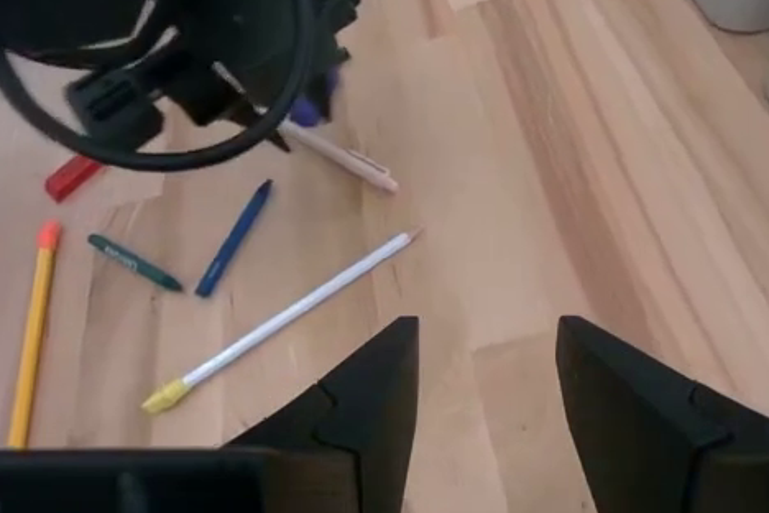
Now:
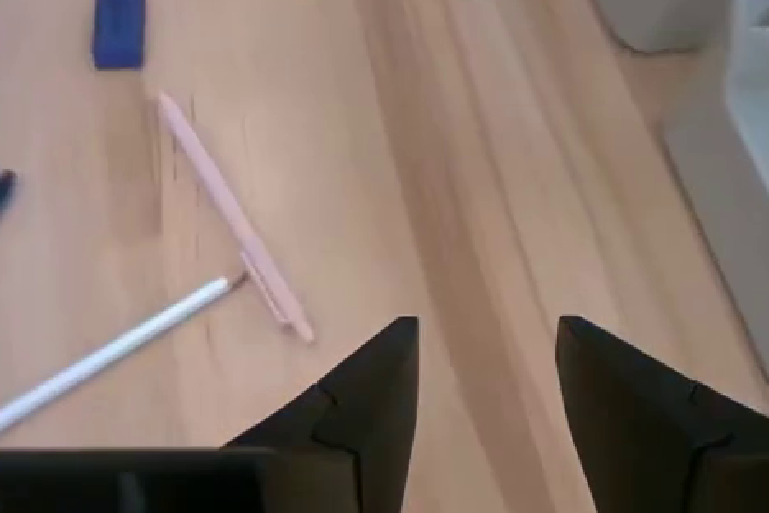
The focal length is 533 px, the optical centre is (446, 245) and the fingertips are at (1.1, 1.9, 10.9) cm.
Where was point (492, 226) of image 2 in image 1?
[611, 185]
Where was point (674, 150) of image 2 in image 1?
out of view
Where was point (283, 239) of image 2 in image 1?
[445, 207]
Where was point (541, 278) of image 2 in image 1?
[658, 222]
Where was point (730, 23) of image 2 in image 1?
out of view
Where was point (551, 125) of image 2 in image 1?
[660, 103]
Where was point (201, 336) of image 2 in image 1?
[389, 272]
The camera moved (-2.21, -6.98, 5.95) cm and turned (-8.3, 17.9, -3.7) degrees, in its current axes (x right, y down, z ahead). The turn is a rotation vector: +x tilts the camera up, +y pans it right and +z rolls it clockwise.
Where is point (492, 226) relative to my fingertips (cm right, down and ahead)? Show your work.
Match in image 1: (611, 185)
Lens distortion: small
Without the rotation = (611, 185) rotated by (8.3, -17.9, 3.7) degrees = (447, 114)
Shift in y = 114 - 226 = -112 px
Pixels from centre = 114 - 245 = -131 px
Depth = (focal length × move down - pixels from centre × move ahead) / shift = (533 × (-6.98) - (-131) × 5.95) / (-112) = (-3720.34 - (-779.45)) / (-112) = -2940.89 / (-112) = 26.3 cm
Right of the camera = (x - centre x) × depth / focal length = (492 - 446) × 26.3 / 533 = 2.3 cm
Down from the camera = (y - centre y) × depth / focal length = (226 - 245) × 26.3 / 533 = -0.9 cm
Offset = (right, down, depth) - fingertips = (2.3, -0.9, 26.3) - (1.1, 1.9, 10.9) = (1.2, -2.8, 15.4) cm
Between the fingers? no
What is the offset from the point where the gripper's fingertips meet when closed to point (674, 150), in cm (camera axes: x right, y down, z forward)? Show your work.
Match in image 1: out of view, so can't triangulate
Depth by eye ≈ 28.6 cm
Right of the camera = (x - centre x) × depth / focal length = (674 - 446) × 28.6 / 533 = 12.2 cm
Down from the camera = (y - centre y) × depth / focal length = (150 - 245) × 28.6 / 533 = -5.1 cm
Offset = (right, down, depth) - fingertips = (12.2, -5.1, 28.6) - (1.1, 1.9, 10.9) = (11.1, -7.0, 17.7) cm
Between the fingers? no
